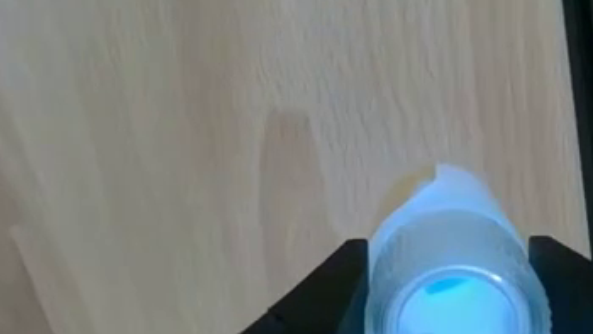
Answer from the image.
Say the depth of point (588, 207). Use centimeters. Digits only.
18.6
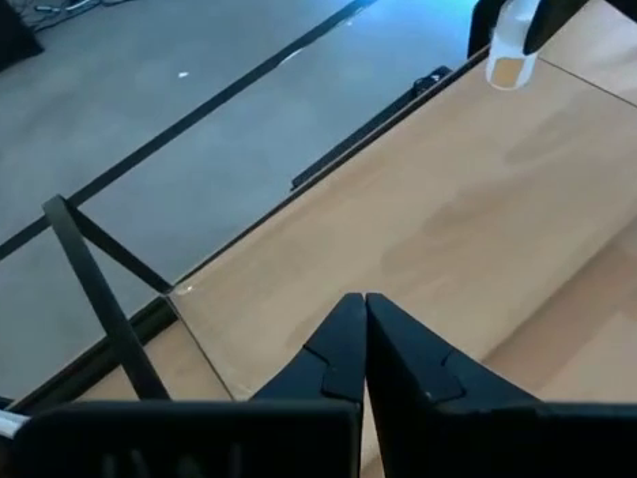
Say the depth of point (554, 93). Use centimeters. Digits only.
39.5
